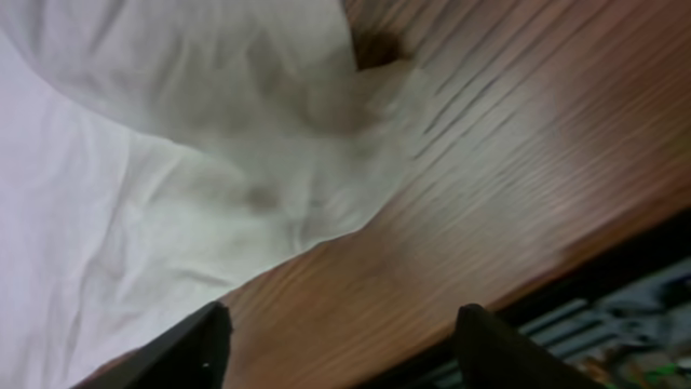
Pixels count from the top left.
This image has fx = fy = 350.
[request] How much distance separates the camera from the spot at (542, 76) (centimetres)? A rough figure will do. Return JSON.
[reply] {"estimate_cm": 16}
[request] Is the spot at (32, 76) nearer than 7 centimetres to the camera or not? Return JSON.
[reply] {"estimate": false}
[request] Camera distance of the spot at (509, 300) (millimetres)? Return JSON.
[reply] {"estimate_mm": 243}
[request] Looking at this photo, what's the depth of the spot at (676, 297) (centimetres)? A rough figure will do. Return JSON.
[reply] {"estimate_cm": 21}
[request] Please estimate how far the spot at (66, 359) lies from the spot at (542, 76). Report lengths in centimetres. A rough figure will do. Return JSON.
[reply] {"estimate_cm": 38}
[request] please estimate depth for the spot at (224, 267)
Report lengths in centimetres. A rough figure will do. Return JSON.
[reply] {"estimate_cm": 20}
